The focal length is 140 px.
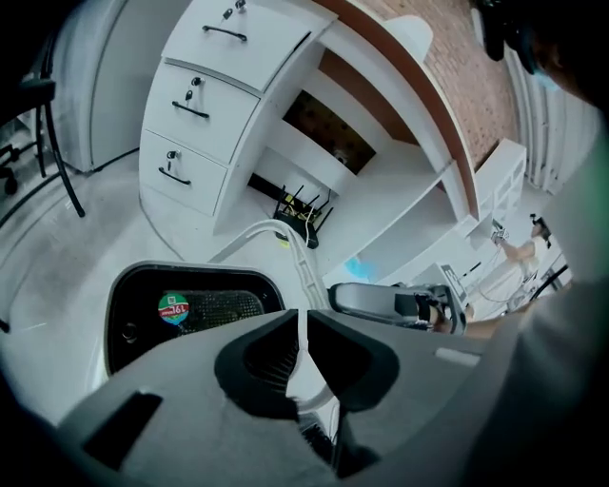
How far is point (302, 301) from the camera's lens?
0.529m

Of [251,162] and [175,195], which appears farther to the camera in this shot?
[251,162]

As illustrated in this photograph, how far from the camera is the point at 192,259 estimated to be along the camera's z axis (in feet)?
1.246

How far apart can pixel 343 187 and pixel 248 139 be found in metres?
0.621

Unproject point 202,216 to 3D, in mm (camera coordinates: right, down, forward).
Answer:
(-340, -76, 414)

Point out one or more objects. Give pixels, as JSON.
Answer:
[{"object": "handle", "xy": [303, 334]}, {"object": "white drawer cabinet", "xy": [201, 104]}, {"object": "bin", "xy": [191, 305]}]

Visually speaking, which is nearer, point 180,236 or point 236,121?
point 236,121

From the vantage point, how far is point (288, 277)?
0.575 meters

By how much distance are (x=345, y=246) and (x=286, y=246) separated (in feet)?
0.913

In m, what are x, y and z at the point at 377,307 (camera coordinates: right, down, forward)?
(0.058, 0.055, 0.102)

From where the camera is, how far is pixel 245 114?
9.57 inches

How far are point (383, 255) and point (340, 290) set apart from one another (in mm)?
784

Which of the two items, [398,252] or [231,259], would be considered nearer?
[231,259]

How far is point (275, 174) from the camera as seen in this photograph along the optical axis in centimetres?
81.0

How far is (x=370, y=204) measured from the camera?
0.589 meters

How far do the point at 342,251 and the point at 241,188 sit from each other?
567mm

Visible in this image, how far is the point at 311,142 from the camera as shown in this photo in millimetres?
626

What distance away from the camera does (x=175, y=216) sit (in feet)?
1.314
